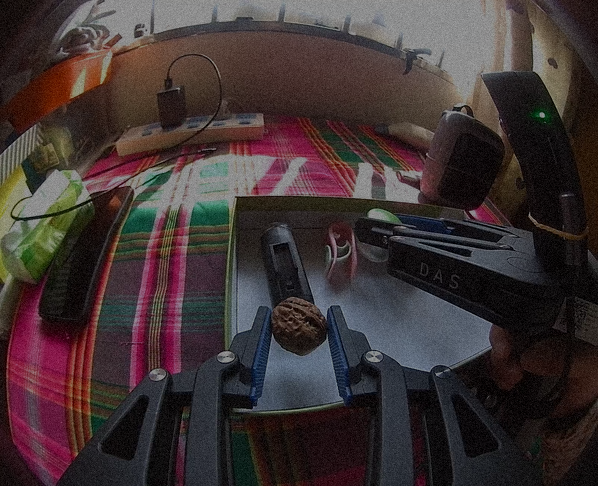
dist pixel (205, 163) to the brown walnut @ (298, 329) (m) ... 0.243
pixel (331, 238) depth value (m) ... 0.172
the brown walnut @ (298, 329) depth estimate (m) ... 0.104
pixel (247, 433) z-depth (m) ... 0.097
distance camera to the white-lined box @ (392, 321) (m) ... 0.153
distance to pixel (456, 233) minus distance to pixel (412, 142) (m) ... -0.262
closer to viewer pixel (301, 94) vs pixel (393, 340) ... pixel (393, 340)
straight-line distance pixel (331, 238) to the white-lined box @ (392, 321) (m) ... 0.077
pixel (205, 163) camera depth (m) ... 0.257
